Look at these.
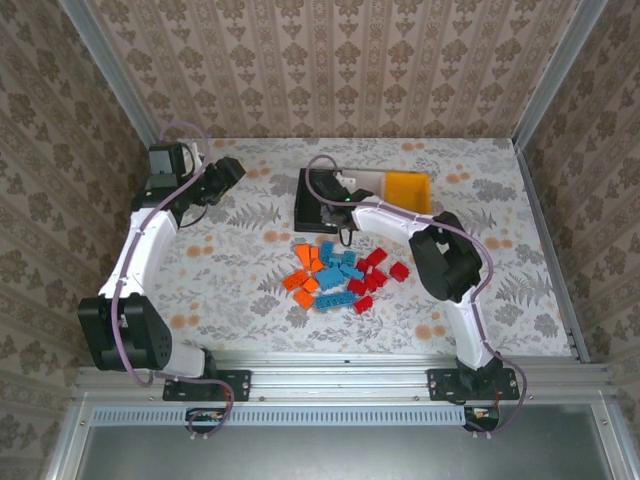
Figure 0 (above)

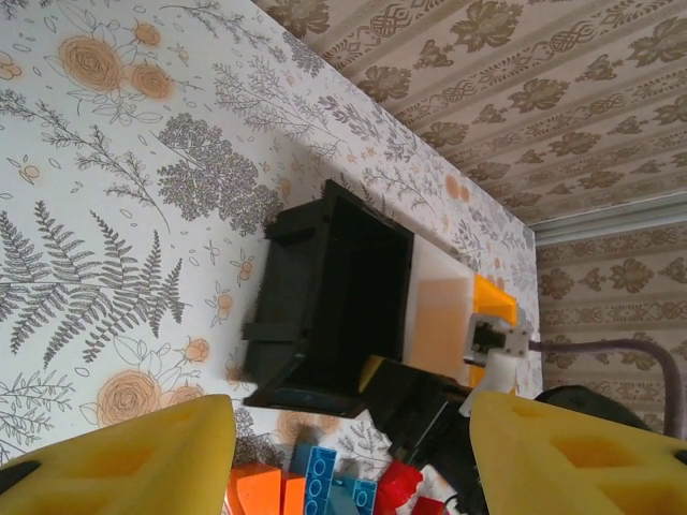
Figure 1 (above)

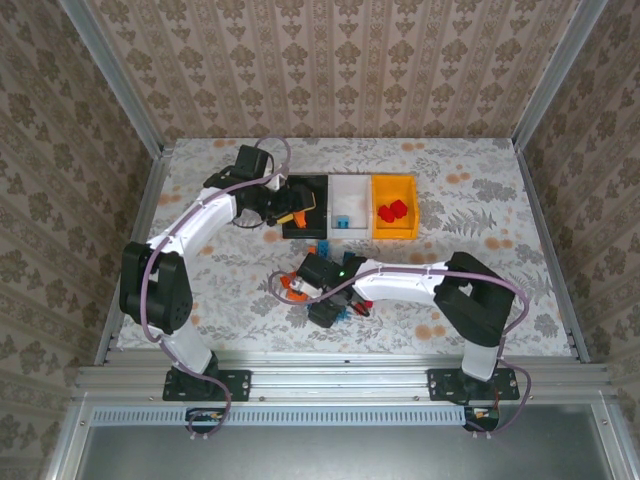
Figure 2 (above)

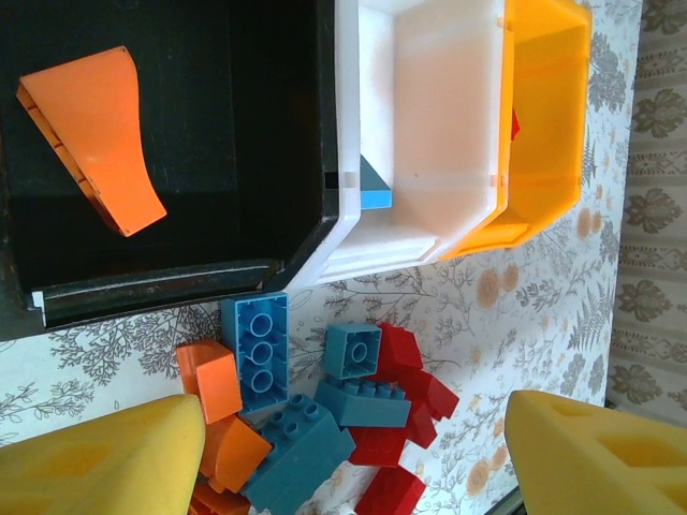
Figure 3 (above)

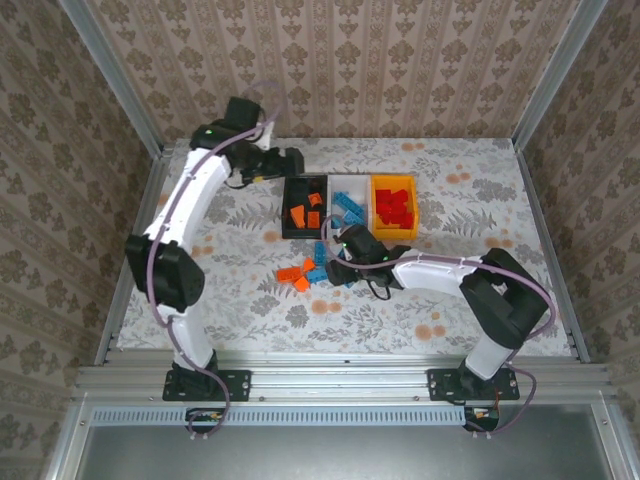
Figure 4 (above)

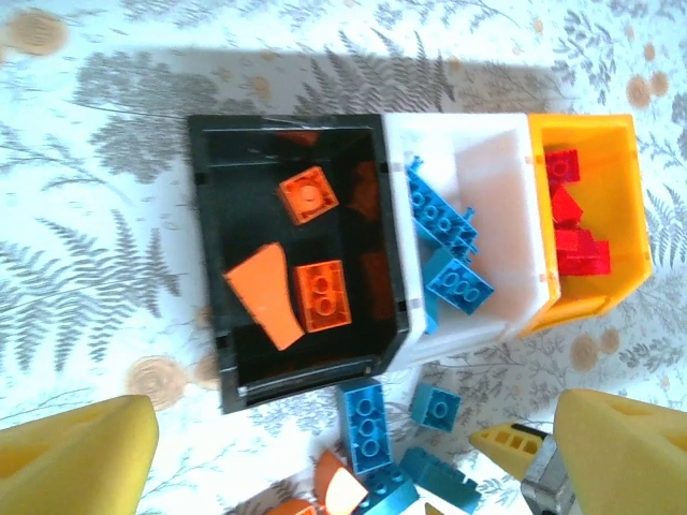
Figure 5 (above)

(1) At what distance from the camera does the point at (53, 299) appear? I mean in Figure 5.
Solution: It's 26.4 cm away.
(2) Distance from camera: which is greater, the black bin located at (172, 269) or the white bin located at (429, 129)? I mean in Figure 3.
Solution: Farther: the white bin
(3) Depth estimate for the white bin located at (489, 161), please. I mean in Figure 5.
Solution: Maybe 33.9 cm.
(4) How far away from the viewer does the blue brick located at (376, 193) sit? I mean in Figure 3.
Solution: About 22.6 cm.
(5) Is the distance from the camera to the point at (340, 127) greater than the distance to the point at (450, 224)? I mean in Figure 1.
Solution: no
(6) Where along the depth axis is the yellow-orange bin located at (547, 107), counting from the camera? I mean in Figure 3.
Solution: Estimated at 32.7 cm.
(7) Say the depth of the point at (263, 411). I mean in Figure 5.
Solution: I'd say 31.0 cm.
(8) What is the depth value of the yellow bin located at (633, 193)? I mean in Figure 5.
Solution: It's 35.4 cm away.
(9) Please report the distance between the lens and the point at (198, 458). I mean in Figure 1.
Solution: Approximately 7.3 cm.
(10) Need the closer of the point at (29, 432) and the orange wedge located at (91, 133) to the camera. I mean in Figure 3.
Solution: It looks like the orange wedge located at (91, 133) is nearer.
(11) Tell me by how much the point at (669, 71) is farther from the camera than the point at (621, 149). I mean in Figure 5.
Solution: Roughly 13.7 cm.
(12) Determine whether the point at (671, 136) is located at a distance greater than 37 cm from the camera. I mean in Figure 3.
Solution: yes
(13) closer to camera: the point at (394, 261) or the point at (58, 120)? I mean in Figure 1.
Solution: Looks like the point at (58, 120).
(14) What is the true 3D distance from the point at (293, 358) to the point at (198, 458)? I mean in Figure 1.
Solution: About 22.0 cm, straight-line.
